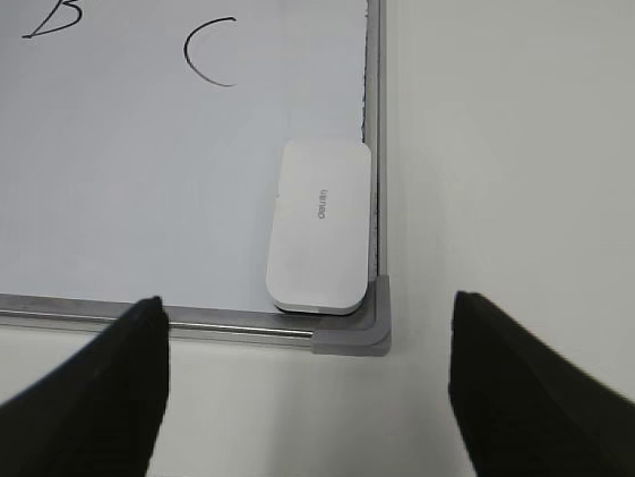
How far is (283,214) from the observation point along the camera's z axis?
0.343 m

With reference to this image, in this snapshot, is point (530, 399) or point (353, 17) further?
point (353, 17)

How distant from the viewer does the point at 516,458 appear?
0.293 feet

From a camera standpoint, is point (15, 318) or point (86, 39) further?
point (86, 39)

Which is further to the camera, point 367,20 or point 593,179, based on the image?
point 367,20

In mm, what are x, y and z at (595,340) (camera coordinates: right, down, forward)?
(166, 60, 338)

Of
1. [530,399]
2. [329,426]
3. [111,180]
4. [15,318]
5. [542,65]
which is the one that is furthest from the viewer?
[542,65]

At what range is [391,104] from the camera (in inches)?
17.60

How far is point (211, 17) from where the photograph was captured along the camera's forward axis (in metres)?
0.505

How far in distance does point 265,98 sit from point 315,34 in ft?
0.299

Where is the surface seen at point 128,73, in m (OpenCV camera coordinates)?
(-0.159, -0.139, 0.463)

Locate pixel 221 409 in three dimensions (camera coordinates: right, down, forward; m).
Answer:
(-0.054, 0.095, 0.314)

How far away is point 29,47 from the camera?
48.1 centimetres

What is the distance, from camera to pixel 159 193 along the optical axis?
39.3 centimetres

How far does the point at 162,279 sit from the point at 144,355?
0.261 m

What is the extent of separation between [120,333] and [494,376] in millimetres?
66

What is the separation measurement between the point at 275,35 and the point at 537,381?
1.507 ft

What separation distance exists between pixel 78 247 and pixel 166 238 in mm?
57

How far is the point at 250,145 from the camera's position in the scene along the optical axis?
1.372 feet

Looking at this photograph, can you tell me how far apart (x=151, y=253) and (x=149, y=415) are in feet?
0.888

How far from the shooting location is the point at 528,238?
37.7cm

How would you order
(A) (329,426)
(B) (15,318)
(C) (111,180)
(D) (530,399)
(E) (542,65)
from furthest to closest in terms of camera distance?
(E) (542,65)
(C) (111,180)
(B) (15,318)
(A) (329,426)
(D) (530,399)

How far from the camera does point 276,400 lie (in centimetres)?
31.7
